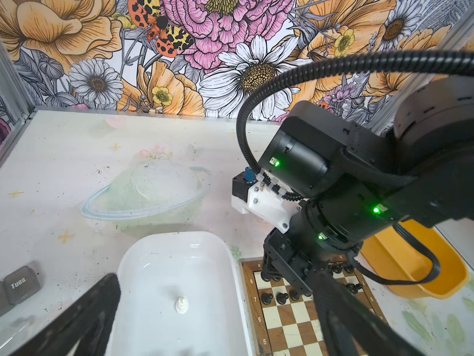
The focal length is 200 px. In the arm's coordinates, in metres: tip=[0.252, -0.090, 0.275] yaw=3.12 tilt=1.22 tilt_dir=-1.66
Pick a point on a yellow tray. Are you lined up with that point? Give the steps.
Yellow tray: pixel (393, 258)
Going straight down, the gripper lands at: (181, 344)
Error right in the picture ≈ 0.369 m
Error up in the picture ≈ 0.112 m
Picture right, in the arm's axes = (cos(yaw), sin(yaw)) = (cos(3.12), sin(3.12)) = (-1.000, 0.022)
Picture up, in the arm's axes = (-sin(yaw), cos(yaw)) = (-0.022, -1.000)
Move = error right × picture right + error up × picture up = 0.369 × (-1.000, 0.022) + 0.112 × (-0.022, -1.000) = (-0.371, -0.104) m
New position = tip + move = (0.252, -0.090) + (-0.371, -0.104) = (-0.119, -0.194) m
Distance to move = √((-0.371)² + (-0.104)²) = 0.385 m
Lined up (within 0.02 m)? 0.385 ≥ 0.02, so no
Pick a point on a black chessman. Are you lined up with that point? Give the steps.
Black chessman: pixel (281, 295)
Going straight down, the gripper lands at: (181, 344)
Error right in the picture ≈ 0.156 m
Error up in the picture ≈ 0.058 m
Picture right, in the arm's axes = (cos(yaw), sin(yaw)) = (cos(3.12), sin(3.12)) = (-1.000, 0.022)
Picture up, in the arm's axes = (-sin(yaw), cos(yaw)) = (-0.022, -1.000)
Move = error right × picture right + error up × picture up = 0.156 × (-1.000, 0.022) + 0.058 × (-0.022, -1.000) = (-0.157, -0.055) m
New position = tip + move = (0.252, -0.090) + (-0.157, -0.055) = (0.095, -0.145) m
Distance to move = √((-0.157)² + (-0.055)²) = 0.166 m
Lined up (within 0.02 m)? 0.166 ≥ 0.02, so no
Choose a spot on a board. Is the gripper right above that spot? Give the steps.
Board: pixel (287, 329)
Going straight down, the gripper lands at: (181, 344)
Error right in the picture ≈ 0.159 m
Error up in the picture ≈ 0.016 m
Picture right, in the arm's axes = (cos(yaw), sin(yaw)) = (cos(3.12), sin(3.12)) = (-1.000, 0.022)
Picture up, in the arm's axes = (-sin(yaw), cos(yaw)) = (-0.022, -1.000)
Move = error right × picture right + error up × picture up = 0.159 × (-1.000, 0.022) + 0.016 × (-0.022, -1.000) = (-0.159, -0.013) m
New position = tip + move = (0.252, -0.090) + (-0.159, -0.013) = (0.093, -0.103) m
Distance to move = √((-0.159)² + (-0.013)²) = 0.160 m
Lined up (within 0.02 m)? 0.160 ≥ 0.02, so no
